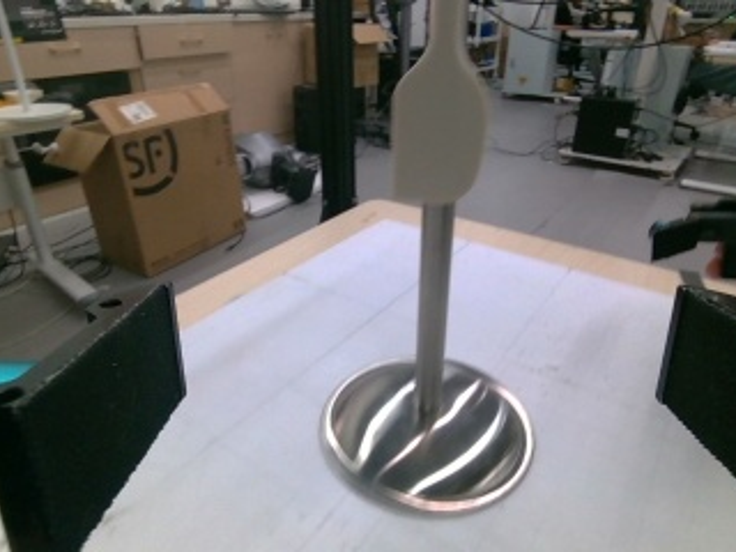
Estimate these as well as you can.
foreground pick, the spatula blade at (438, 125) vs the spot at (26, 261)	The spatula blade at (438, 125).
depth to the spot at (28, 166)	2.23 metres.
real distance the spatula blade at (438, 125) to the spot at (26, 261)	2.19 metres.
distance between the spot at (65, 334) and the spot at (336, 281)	1.37 metres.
